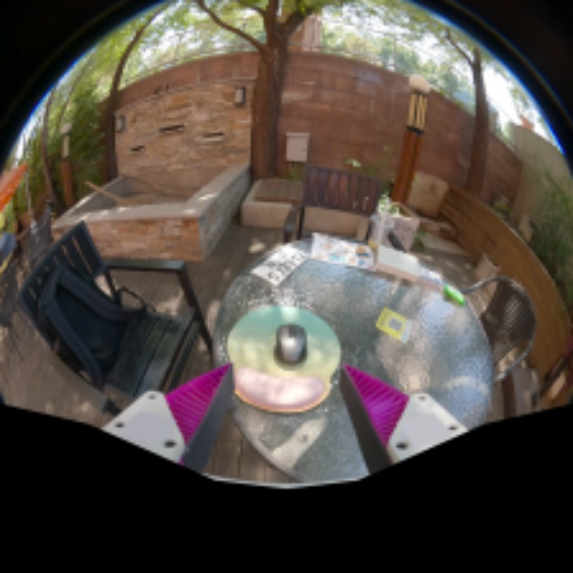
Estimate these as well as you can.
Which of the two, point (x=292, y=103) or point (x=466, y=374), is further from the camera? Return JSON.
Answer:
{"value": "point (x=292, y=103)"}
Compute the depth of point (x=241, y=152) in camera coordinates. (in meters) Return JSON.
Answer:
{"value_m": 2.76}
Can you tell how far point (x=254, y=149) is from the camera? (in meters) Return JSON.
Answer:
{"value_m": 2.70}
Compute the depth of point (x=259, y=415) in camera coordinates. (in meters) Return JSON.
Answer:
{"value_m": 0.33}
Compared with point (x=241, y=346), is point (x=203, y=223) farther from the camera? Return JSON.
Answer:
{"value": true}
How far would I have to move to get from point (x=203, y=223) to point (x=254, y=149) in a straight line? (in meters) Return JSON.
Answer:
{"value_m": 1.77}
